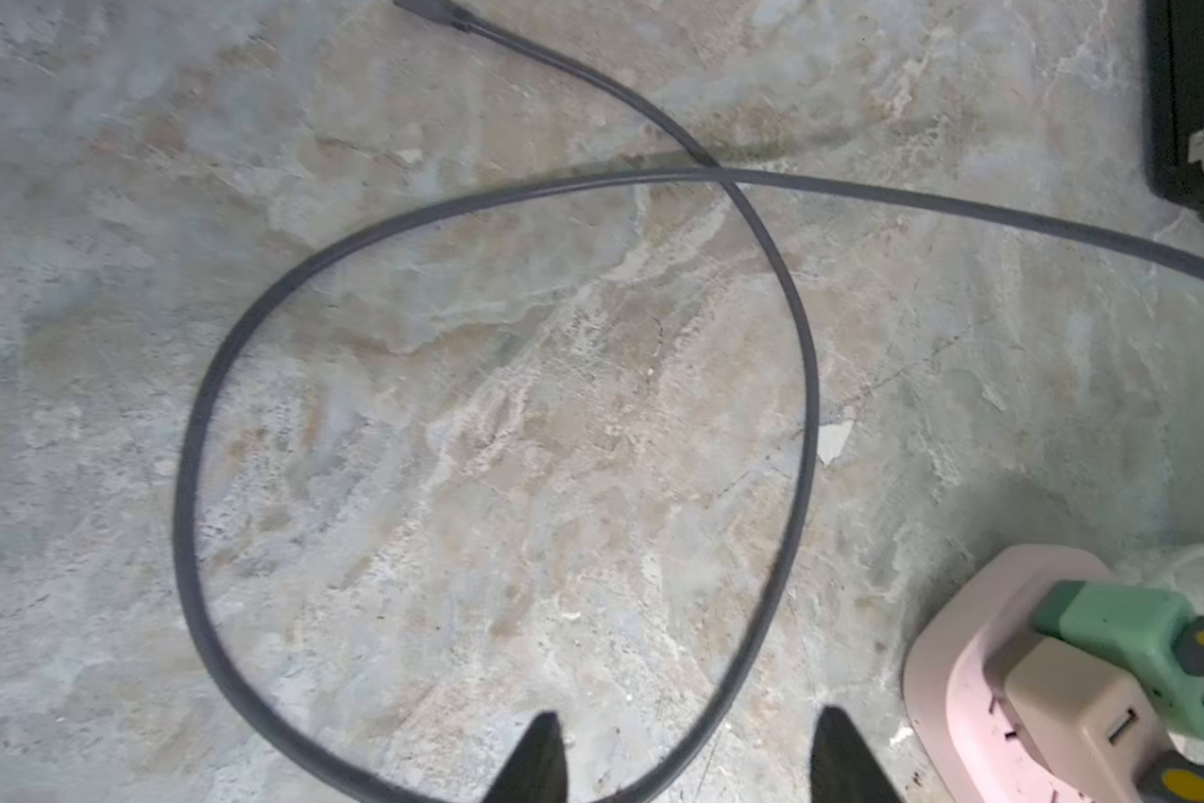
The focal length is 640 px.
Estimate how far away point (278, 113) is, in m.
0.224
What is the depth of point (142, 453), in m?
0.199
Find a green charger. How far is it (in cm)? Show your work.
Position in the image: (1126, 624)
Edges: (1128, 670), (1183, 596)
Size in pixels = √((1183 - 1128)² + (670 - 596)²) = 92 px
Physical size ≈ 2.9 cm
Distance from the camera = focal length · physical size / size in pixels = 640 · 2.9 / 92 = 20.2 cm
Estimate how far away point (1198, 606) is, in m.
0.304
